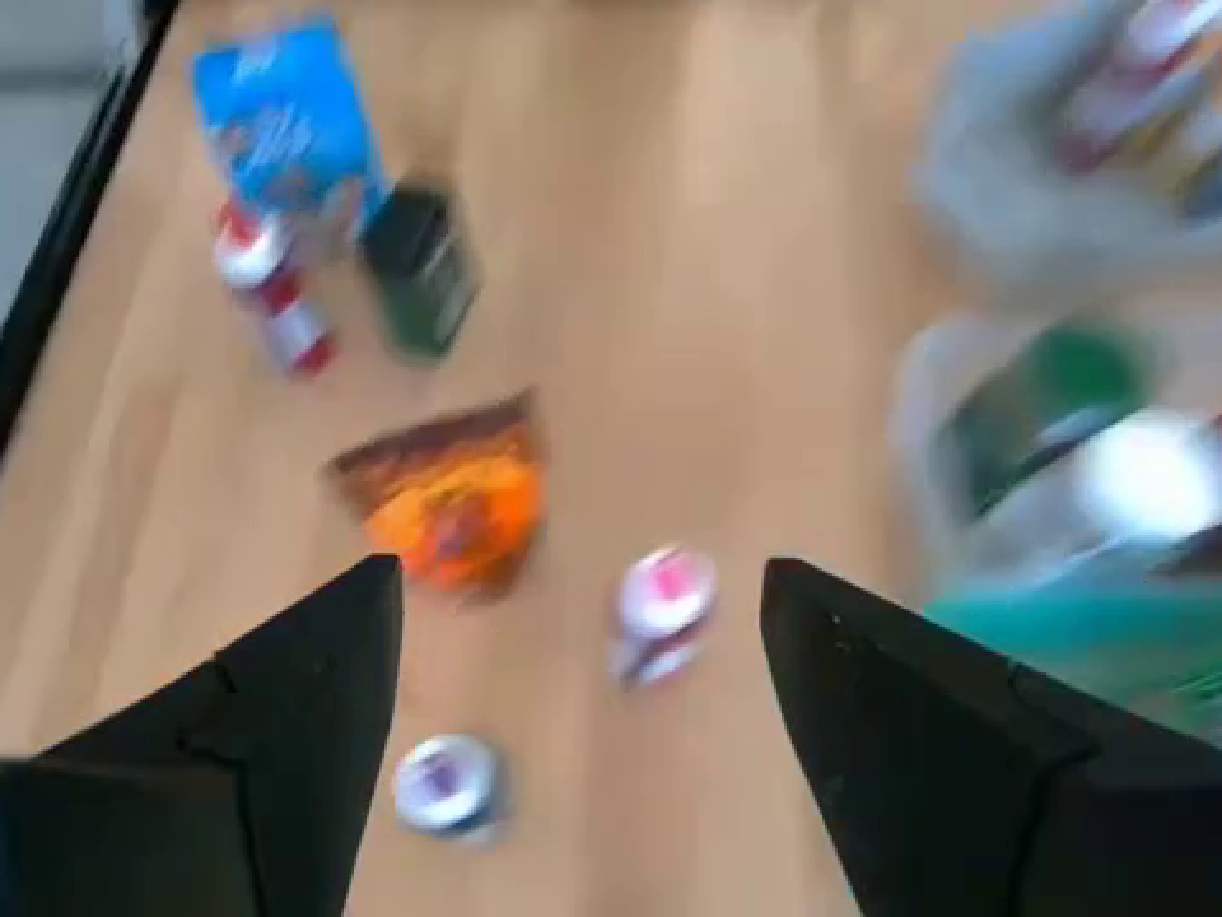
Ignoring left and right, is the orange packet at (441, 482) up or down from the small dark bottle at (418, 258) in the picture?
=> Down.
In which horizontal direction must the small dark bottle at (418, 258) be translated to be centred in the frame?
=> Right.
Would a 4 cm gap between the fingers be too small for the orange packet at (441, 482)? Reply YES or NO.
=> YES.
